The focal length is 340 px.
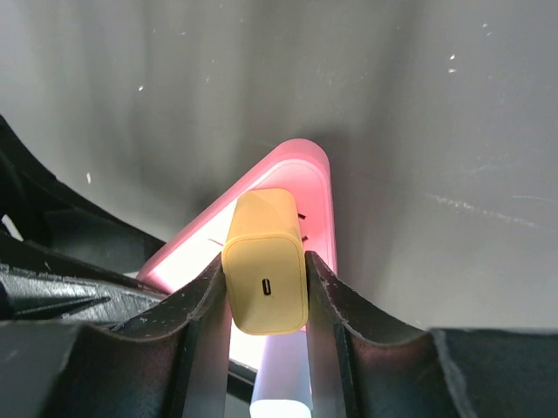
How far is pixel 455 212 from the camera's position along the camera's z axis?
6.61 inches

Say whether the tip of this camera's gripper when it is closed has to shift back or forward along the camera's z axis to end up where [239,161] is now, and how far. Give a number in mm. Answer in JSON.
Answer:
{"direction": "forward", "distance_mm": 53}

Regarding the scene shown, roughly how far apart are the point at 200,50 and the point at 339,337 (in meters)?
0.17

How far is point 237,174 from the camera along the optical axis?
20.5cm

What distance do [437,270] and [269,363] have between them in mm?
101

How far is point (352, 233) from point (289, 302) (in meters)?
0.08

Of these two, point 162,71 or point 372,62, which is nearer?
point 372,62

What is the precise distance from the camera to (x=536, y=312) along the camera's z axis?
0.17m

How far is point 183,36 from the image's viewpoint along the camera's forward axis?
183 mm

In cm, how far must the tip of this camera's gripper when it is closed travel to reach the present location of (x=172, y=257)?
5.6

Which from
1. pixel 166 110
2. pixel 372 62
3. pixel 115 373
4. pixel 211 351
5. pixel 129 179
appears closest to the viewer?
pixel 115 373

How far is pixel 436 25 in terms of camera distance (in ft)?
0.46

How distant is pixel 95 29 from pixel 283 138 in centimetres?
13.3

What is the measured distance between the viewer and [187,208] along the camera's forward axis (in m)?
0.23

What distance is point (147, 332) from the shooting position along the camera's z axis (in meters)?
0.07

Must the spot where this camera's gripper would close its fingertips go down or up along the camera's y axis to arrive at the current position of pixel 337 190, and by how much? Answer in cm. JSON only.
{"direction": "up", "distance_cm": 3.2}

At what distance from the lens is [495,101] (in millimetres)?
144

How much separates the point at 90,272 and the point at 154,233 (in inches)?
3.71

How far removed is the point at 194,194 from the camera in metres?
0.22

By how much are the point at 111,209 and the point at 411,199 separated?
213 millimetres

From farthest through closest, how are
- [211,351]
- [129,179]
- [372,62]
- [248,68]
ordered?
[129,179]
[248,68]
[372,62]
[211,351]

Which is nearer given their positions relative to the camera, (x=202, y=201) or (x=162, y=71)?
(x=162, y=71)

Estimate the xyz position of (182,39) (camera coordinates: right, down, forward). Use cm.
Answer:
(-5.2, -9.4, 18.5)

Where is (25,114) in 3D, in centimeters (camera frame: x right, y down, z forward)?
(-18.9, -7.3, 25.2)

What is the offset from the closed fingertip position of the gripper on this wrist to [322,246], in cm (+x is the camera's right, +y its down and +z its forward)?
(2.4, -0.4, 1.5)

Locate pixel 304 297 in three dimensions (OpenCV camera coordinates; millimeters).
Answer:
(9, 31, 124)

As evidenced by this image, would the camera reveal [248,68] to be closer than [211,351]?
No
